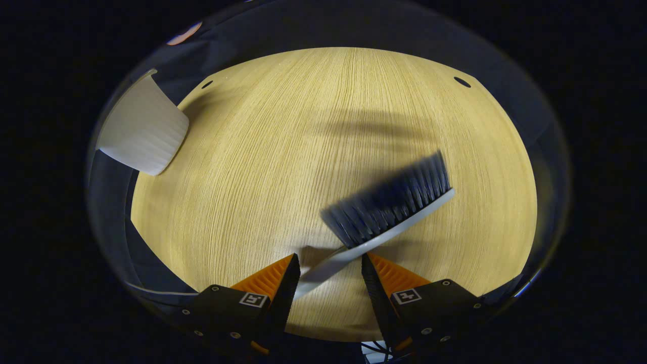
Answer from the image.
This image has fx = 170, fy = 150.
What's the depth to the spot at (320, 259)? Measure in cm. About 14.3 centimetres.
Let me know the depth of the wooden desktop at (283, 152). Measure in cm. About 18.0 centimetres.
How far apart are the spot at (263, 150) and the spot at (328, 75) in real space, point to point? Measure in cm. About 19.0 centimetres.
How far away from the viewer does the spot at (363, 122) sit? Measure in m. About 0.183 metres.
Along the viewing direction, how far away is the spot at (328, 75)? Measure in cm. About 22.0 centimetres.
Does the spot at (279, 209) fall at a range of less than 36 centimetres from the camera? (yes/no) Yes.
